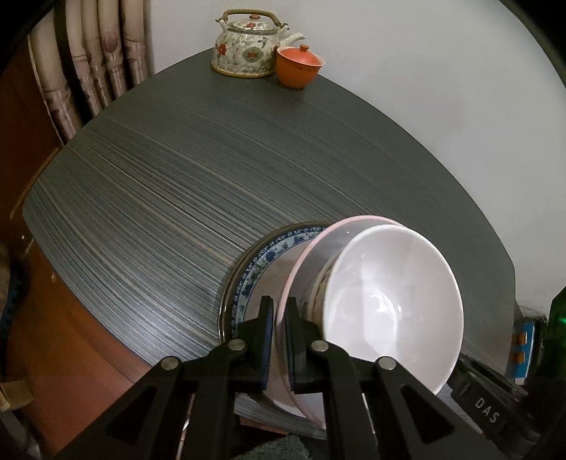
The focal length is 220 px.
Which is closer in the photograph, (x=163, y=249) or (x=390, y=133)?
(x=163, y=249)

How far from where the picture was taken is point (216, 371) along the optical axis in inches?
2.43

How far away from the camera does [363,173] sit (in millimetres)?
286

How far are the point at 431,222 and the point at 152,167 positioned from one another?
40.7 centimetres

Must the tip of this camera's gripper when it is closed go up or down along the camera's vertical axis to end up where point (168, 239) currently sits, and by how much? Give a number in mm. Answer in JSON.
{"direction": "up", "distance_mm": 38}

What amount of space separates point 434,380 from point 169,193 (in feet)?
0.901

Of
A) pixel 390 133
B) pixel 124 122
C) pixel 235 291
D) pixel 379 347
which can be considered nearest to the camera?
pixel 379 347

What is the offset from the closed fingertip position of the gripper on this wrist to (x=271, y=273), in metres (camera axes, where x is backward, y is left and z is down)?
(-0.050, 0.007, -0.009)

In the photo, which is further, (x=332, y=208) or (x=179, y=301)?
(x=332, y=208)

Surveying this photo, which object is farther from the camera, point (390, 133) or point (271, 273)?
point (390, 133)

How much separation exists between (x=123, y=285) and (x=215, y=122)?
0.224 m

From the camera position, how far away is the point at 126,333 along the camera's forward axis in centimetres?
14.7

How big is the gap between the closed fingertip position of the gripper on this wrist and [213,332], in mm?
81

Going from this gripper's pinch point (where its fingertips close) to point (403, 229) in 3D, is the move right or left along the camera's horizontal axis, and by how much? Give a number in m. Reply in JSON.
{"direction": "right", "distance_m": 0.078}

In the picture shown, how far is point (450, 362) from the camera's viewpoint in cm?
9.3

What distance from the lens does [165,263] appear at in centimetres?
17.9

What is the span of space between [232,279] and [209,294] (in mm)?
29

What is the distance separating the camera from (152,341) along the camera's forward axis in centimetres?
15.2

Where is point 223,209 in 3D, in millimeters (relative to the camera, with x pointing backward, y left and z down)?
(-211, 57, -33)

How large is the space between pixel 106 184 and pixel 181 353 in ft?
0.646

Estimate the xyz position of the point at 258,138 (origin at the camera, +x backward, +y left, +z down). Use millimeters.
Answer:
(-257, 28, -132)

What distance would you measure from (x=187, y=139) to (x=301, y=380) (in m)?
0.268

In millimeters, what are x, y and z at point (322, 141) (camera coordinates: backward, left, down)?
(-287, -61, -146)

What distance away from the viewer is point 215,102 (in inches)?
10.39

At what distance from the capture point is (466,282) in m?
0.285

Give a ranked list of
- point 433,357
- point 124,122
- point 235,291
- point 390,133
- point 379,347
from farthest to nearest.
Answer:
1. point 390,133
2. point 124,122
3. point 235,291
4. point 379,347
5. point 433,357

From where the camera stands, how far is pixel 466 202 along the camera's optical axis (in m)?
0.378
